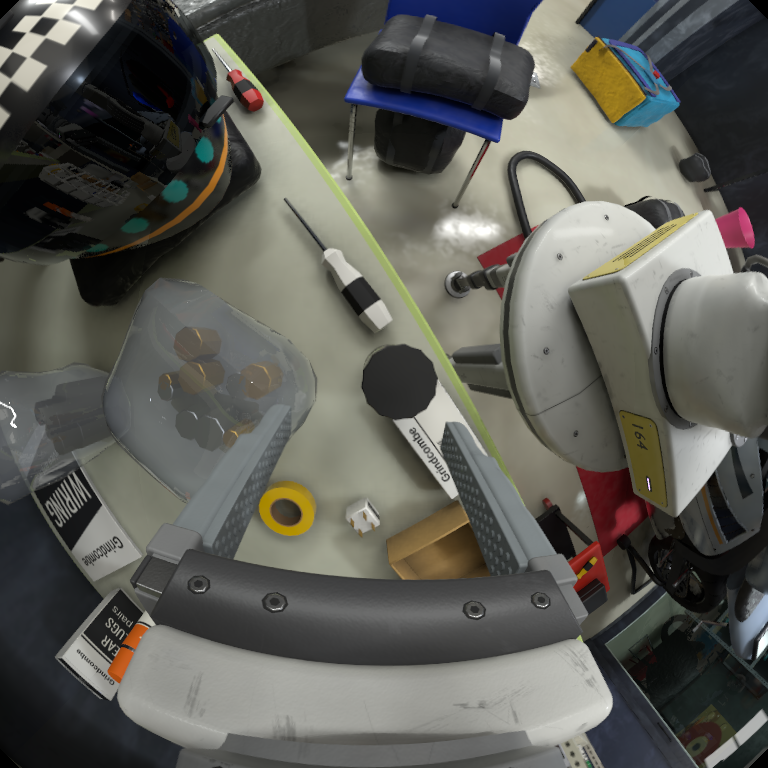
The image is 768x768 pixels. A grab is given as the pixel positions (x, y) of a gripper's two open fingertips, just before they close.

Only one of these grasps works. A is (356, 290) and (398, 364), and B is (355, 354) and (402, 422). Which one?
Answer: B

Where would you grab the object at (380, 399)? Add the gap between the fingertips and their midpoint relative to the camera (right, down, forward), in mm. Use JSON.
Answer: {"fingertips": [[360, 409], [430, 347]], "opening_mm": 79, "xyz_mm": [10, -5, 266]}

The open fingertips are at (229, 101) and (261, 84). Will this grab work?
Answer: Yes

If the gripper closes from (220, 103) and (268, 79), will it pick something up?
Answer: Yes

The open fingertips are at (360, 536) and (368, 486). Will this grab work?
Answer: Yes

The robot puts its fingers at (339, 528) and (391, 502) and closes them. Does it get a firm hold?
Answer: Yes

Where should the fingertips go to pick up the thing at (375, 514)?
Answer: [[344, 522], [381, 503]]

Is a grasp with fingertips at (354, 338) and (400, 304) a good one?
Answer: No

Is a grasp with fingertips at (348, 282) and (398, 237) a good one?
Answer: No

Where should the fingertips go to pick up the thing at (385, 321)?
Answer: [[314, 273], [349, 248]]

